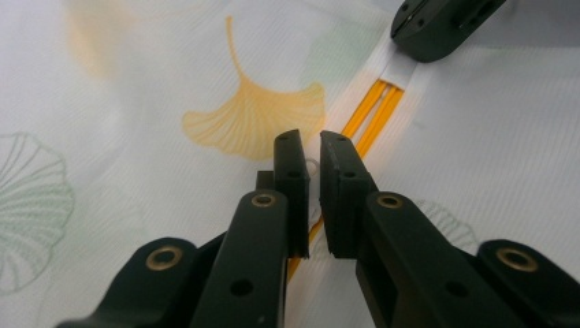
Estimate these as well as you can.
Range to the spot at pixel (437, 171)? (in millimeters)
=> 113 mm.
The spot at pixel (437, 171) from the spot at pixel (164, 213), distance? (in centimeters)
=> 10.2 cm.
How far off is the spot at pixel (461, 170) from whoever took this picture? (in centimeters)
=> 11.4 cm.
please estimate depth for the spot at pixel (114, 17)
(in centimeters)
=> 13.2 cm.
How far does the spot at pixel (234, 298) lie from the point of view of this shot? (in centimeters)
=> 4.4 cm.
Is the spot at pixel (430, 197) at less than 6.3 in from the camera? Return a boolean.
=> True
